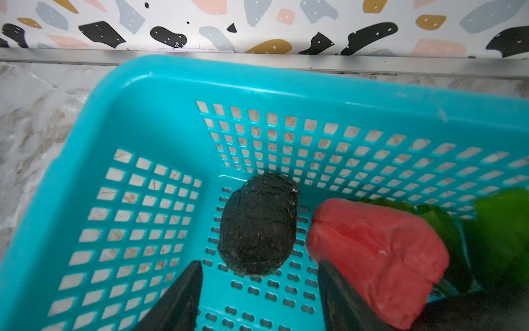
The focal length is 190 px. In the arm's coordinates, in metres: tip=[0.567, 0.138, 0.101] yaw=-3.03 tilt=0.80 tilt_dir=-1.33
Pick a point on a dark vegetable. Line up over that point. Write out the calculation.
Dark vegetable: at (258, 226)
Spot straight below the gripper: (264, 261)
Error right in the image ≈ -0.004 m
Error up in the image ≈ 0.020 m
Image right, in the arm's axes = (cos(yaw), sin(yaw)) = (cos(-3.03), sin(-3.03)) = (-0.994, -0.111)
Image up, in the arm's axes = (-sin(yaw), cos(yaw)) = (0.111, -0.994)
Move = error right * image right + error up * image up = -0.004 * (-0.994, -0.111) + 0.020 * (0.111, -0.994) = (0.006, -0.019) m
Goal = tip + move = (0.567, 0.138) + (0.006, -0.019) = (0.573, 0.119) m
Length of the move = sqrt(0.006^2 + (-0.019)^2) = 0.01992 m
Lined up already (within 0.02 m)? 0.01992 < 0.02, so yes
